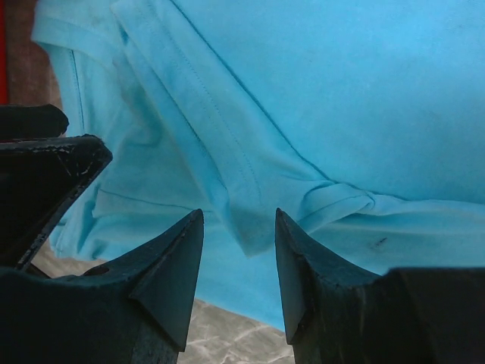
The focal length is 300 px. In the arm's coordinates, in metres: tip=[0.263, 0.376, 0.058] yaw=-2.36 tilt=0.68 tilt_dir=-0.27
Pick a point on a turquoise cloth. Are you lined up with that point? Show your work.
Turquoise cloth: pixel (330, 111)
Where the gripper would land if lowered vertically: (256, 200)
Error right in the image ≈ 0.037 m
Error up in the image ≈ 0.050 m
Image right, in the arm's axes = (cos(yaw), sin(yaw)) = (cos(-2.36), sin(-2.36)) = (-0.710, -0.704)
Image up, in the arm's axes = (-sin(yaw), cos(yaw)) = (0.704, -0.710)
Move = error right × image right + error up × image up = 0.037 × (-0.710, -0.704) + 0.050 × (0.704, -0.710) = (0.009, -0.062) m
New position = tip + move = (0.263, 0.376) + (0.009, -0.062) = (0.272, 0.314) m
Length of the move = √(0.009² + (-0.062)²) = 0.063 m
Lined up (within 0.02 m)? 0.063 ≥ 0.02, so no
